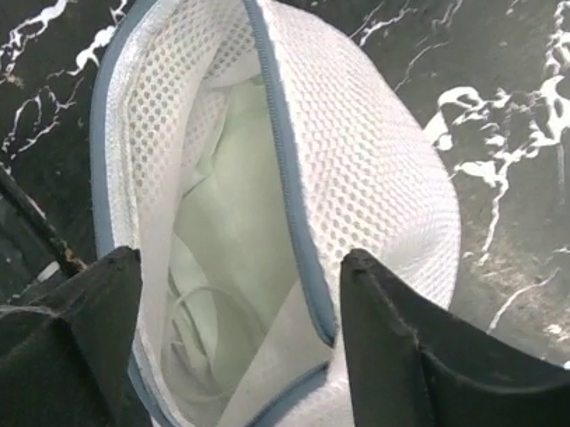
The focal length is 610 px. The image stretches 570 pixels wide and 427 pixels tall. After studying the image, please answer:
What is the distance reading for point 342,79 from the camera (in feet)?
0.716

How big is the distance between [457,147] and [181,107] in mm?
150

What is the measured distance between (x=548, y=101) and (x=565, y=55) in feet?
0.084

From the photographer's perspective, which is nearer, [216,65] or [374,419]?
[374,419]

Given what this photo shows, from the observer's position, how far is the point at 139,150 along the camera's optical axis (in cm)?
22.3

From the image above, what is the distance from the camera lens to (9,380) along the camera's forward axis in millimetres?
70

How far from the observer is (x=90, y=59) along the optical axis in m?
0.330

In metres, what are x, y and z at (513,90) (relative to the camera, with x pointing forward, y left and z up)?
(0.312, -0.117, 0.064)

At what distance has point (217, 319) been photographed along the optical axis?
0.938 feet

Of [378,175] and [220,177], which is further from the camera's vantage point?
[220,177]

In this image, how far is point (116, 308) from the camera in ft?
0.377

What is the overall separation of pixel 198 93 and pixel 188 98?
11 mm

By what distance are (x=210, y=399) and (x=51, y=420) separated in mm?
199

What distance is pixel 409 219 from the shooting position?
8.62 inches

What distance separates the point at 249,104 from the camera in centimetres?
27.8

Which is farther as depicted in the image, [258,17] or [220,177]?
[220,177]

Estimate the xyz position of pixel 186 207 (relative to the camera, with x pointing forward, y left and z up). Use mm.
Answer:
(286, 47, 3)

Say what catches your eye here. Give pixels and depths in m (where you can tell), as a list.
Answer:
- mesh laundry bag [374,170]
- pale bra [234,198]: 0.283 m
